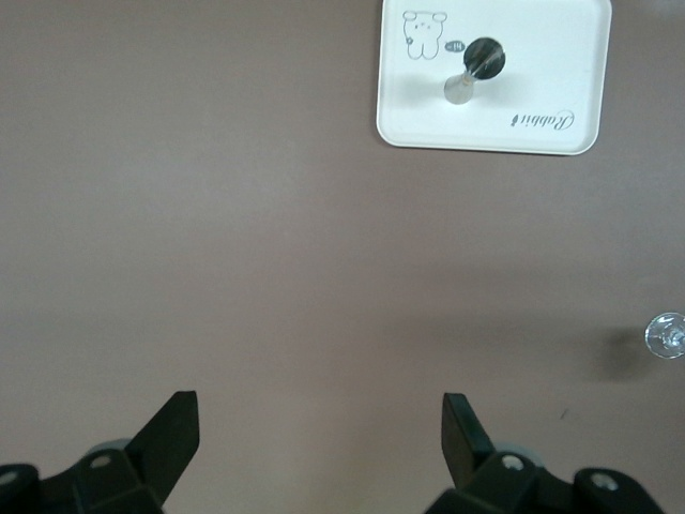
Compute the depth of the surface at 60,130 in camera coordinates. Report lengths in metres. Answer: 0.590 metres.
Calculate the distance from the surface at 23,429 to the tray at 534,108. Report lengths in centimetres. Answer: 90.5 centimetres.
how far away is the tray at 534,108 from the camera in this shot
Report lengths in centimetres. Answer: 57.6 centimetres.
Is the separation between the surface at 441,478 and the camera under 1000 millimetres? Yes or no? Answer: Yes.
